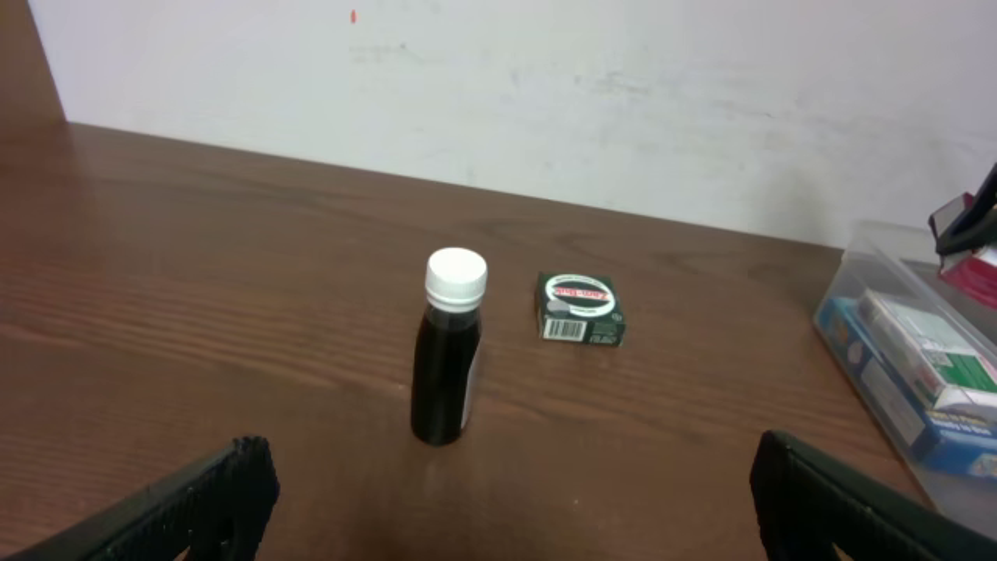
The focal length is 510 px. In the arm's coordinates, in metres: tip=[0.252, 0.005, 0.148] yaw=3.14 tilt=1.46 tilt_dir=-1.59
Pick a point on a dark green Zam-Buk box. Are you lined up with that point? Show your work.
Dark green Zam-Buk box: pixel (580, 314)
Going straight down, the gripper lands: below the picture
Offset right in the picture ≈ 0.081 m
Offset up in the picture ≈ 0.246 m
Picture right, in the arm's axes = (cos(yaw), sin(yaw)) = (cos(3.14), sin(3.14)) = (-1.000, 0.002)
Picture up, in the arm's axes = (-sin(yaw), cos(yaw)) = (-0.002, -1.000)
Move = offset right × picture right + offset up × picture up = 0.081 × (-1.000, 0.002) + 0.246 × (-0.002, -1.000) = (-0.081, -0.246) m
Target = tip + move = (0.252, 0.005) + (-0.081, -0.246) = (0.171, -0.241) m
Distance to move = √((-0.081)² + (-0.246)²) = 0.259 m
Lined up (within 0.02 m)? 0.259 ≥ 0.02, so no
